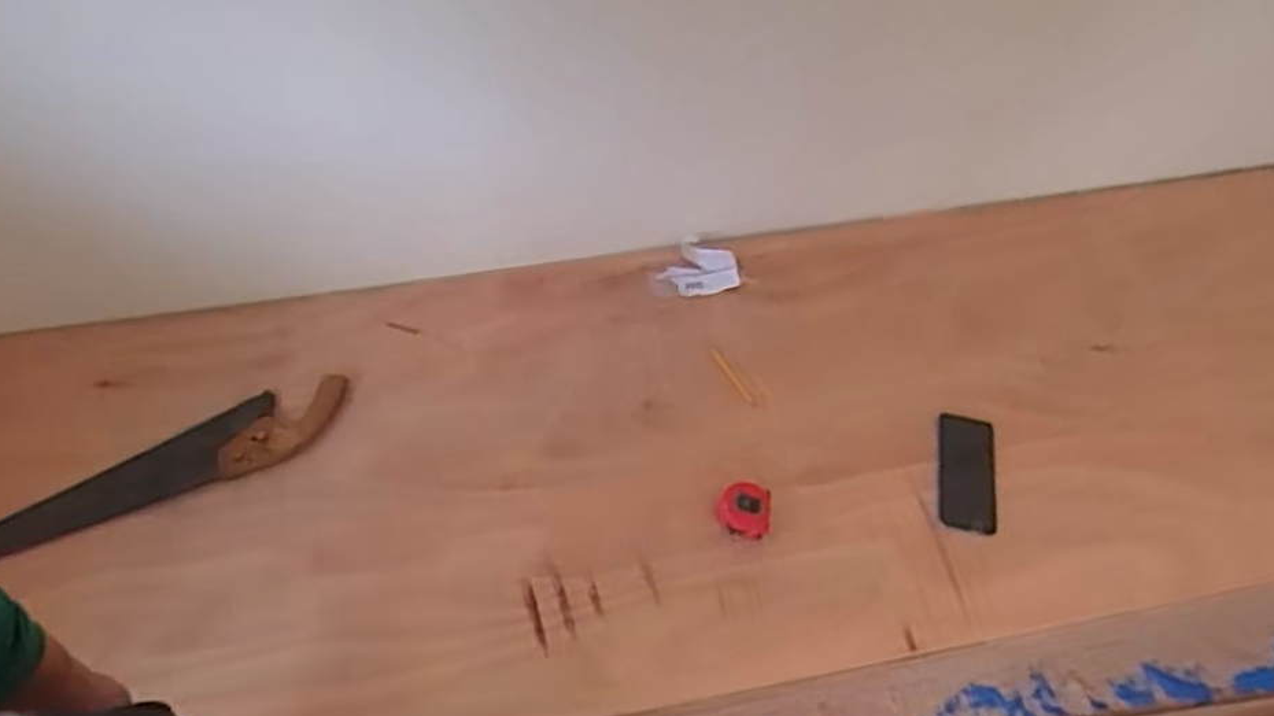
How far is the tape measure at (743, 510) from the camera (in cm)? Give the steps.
Edges: (744, 481), (744, 539)
Physical size across the line of sight ≈ 7.3 cm
Apparent size = 539 − 481 = 58 px
Focal length ≈ 930 px
Distance from the camera = focal length × physical size ÷ apparent size = 930 × 7.3 ÷ 58 = 117.1 cm
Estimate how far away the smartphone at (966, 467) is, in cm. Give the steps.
Edges: (964, 415), (968, 533)
Physical size across the line of sight ≈ 15.5 cm
Apparent size = √((968 − 964)² + (533 − 415)²) = 118 px
Distance from the camera = focal length × physical size ÷ apparent size = 930 × 15.5 ÷ 118 = 122.2 cm
